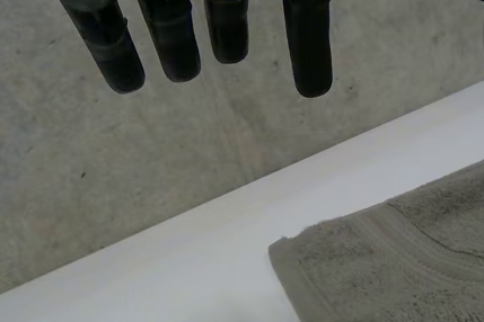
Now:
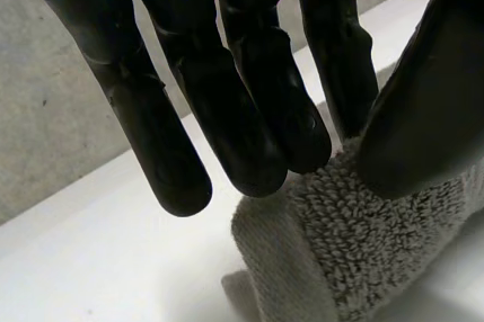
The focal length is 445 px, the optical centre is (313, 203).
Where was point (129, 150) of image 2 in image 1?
[152, 226]
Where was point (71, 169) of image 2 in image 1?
[95, 239]
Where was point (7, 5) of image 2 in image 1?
[69, 87]
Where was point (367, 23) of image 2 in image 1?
[392, 132]
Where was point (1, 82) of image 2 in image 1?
[48, 153]
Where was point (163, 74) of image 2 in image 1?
[196, 160]
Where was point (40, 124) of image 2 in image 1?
[74, 194]
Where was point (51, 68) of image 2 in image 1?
[95, 144]
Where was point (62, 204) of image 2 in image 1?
[81, 274]
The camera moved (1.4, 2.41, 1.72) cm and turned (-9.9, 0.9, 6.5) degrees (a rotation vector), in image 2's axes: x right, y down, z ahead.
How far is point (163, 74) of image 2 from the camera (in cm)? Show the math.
In image 1: (196, 160)
Lens distortion: small
Without the rotation = (196, 160) rotated by (9.9, -0.9, -6.5) degrees = (176, 95)
Shift in y = 95 - 74 = 21 px
Pixels from centre = 95 - 203 = -108 px
Depth = (focal length * move down - pixels from centre * move ahead) / shift = (445 * 2.41 - (-108) * 1.72) / 21 = (1072.45 - (-185.76)) / 21 = 1258.21 / 21 = 59.9 cm
